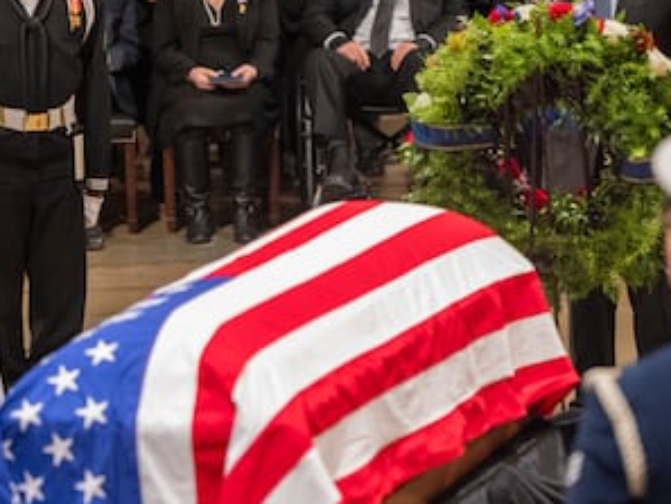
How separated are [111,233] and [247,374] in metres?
12.1

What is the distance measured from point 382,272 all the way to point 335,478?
101 cm

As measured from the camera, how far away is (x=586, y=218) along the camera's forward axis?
13227mm

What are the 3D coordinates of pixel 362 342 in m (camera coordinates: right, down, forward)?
(0.06, 0.19, 10.26)

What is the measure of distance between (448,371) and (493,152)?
8.31ft

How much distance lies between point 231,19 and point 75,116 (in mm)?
5714

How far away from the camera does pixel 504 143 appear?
13.1m

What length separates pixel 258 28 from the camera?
2138 centimetres

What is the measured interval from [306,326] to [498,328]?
127cm

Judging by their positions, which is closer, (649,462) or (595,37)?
(649,462)

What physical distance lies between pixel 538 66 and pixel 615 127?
28 centimetres

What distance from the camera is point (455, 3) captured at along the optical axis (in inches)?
855

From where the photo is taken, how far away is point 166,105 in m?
21.4

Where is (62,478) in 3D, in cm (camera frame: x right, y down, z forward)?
(-52, 43, 947)

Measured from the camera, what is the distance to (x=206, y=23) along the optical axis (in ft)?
69.7

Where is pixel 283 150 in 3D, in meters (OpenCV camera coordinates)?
(-0.24, -0.47, 22.87)

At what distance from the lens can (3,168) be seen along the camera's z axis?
15.3 meters

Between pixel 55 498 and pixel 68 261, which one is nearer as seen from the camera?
pixel 55 498

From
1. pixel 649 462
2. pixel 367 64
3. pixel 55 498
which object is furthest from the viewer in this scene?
pixel 367 64

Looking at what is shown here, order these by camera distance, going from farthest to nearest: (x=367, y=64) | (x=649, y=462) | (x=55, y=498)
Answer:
(x=367, y=64)
(x=55, y=498)
(x=649, y=462)

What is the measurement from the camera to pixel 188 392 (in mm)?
9416

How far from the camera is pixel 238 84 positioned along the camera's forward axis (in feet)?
69.6
